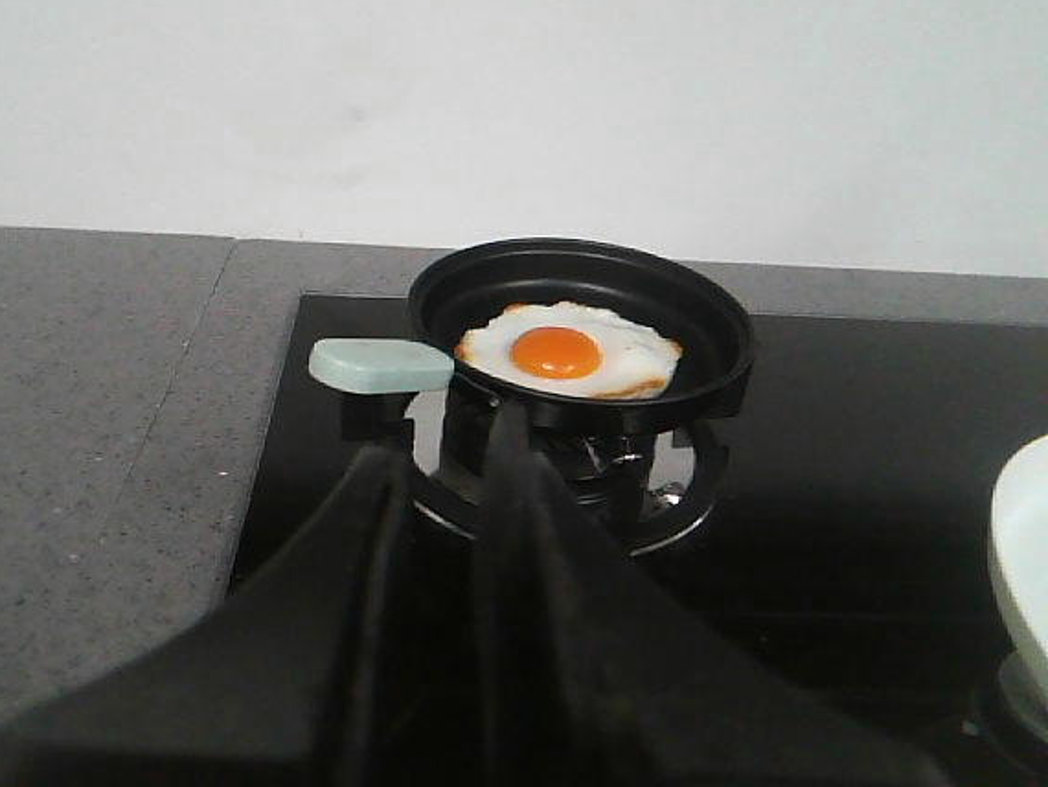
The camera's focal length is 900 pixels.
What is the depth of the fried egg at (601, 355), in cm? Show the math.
Real size ≈ 9.8 cm
Opposite edges: (474, 329), (674, 371)
Size in pixels = √((674 - 474)² + (371 - 329)²) = 204 px
Depth = focal length · real size / size in pixels = 900 · 9.8 / 204 = 43.2 cm
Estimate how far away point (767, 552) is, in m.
0.419
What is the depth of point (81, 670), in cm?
33.5
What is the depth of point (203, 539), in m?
0.400
